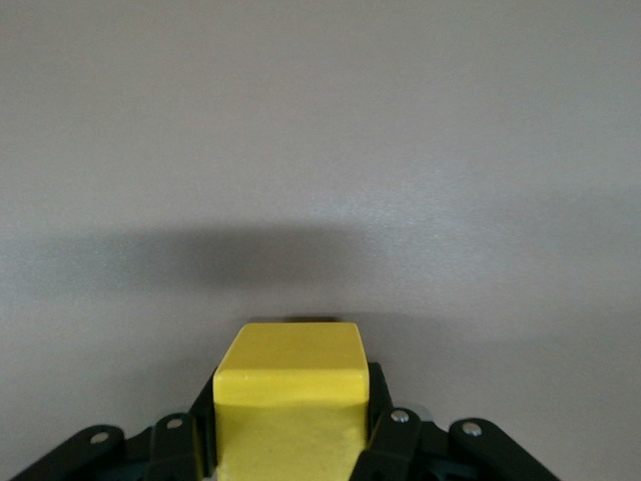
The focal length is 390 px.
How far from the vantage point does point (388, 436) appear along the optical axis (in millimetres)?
105

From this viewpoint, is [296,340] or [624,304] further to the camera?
[624,304]

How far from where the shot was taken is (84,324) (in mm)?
181

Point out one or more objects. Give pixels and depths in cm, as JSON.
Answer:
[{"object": "block", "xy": [291, 402], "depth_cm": 11.9}]

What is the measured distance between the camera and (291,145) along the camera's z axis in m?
0.182

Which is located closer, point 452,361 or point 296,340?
point 296,340

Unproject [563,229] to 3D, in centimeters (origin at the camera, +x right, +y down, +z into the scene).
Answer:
(11.3, -0.6, 18.1)

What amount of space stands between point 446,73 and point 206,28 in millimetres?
115

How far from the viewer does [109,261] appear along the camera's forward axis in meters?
0.182

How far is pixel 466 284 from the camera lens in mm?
181

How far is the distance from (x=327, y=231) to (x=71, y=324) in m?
0.128

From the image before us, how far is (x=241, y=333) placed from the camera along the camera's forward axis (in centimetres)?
15.2

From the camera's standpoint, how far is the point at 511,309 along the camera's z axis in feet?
0.593

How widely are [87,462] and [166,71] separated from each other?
162 millimetres

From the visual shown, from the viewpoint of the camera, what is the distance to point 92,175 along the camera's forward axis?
182 millimetres

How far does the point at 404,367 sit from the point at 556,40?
170 millimetres

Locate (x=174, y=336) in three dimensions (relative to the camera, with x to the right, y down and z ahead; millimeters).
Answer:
(-70, 44, 181)
